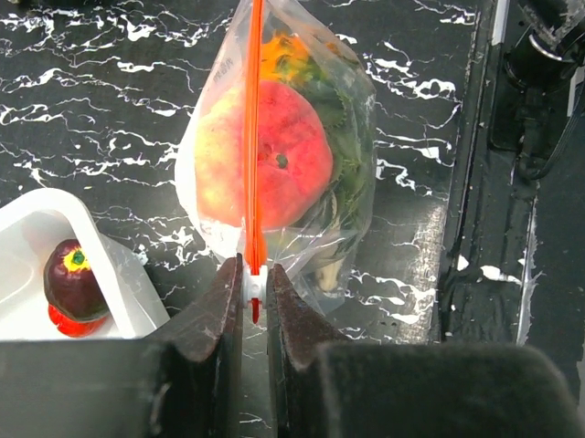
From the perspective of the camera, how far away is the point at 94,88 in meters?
0.494

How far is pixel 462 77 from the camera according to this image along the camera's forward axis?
1.491 feet

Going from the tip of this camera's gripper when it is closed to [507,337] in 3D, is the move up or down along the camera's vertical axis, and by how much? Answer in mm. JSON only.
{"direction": "down", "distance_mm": 93}

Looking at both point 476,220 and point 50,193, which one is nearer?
point 50,193

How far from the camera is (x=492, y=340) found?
39.1 cm

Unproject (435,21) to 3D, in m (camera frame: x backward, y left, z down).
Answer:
(-0.473, -0.165, -0.230)

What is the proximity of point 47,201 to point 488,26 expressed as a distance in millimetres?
495

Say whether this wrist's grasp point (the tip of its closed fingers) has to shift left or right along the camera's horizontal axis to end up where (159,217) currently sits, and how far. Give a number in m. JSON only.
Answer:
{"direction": "left", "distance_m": 0.140}

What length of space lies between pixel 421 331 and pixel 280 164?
289 mm

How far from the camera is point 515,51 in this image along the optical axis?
1.387ft

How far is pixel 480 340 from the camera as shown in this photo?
39.2 cm

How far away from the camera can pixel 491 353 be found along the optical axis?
1.35 inches

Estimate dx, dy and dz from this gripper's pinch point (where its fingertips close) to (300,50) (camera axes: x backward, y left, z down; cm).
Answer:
(-5.0, -1.8, -10.4)

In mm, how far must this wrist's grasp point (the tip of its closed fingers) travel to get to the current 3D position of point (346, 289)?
277

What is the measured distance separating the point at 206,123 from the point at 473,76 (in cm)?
38.6

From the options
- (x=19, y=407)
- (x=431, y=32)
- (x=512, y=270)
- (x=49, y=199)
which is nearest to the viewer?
(x=19, y=407)

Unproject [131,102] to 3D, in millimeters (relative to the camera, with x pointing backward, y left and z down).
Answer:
(-484, 204, -147)

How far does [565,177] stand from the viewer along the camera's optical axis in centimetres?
41.8

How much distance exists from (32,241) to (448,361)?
15.61 inches

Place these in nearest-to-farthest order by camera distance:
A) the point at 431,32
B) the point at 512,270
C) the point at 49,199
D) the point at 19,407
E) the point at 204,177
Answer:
the point at 19,407, the point at 204,177, the point at 49,199, the point at 512,270, the point at 431,32

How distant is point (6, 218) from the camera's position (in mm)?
302

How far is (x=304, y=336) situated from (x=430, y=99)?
43.0cm

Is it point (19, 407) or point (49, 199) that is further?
point (49, 199)

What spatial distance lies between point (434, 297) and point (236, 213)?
305 millimetres

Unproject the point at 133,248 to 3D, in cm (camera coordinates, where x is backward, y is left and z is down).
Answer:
(-44.0, 18.3, 3.4)

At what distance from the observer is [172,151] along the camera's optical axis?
46.4cm

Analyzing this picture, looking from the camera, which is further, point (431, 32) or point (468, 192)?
point (431, 32)
